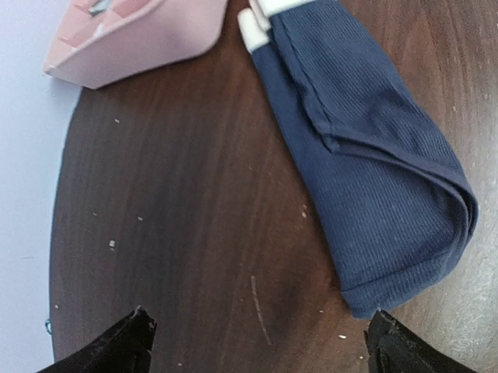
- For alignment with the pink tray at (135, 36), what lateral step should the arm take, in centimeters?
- 10.3 cm to the left
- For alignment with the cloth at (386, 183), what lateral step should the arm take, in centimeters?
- 7.7 cm to the right
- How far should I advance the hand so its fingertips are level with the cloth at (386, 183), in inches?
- 2.8 in
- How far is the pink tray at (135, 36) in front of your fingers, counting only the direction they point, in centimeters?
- 15.1 cm
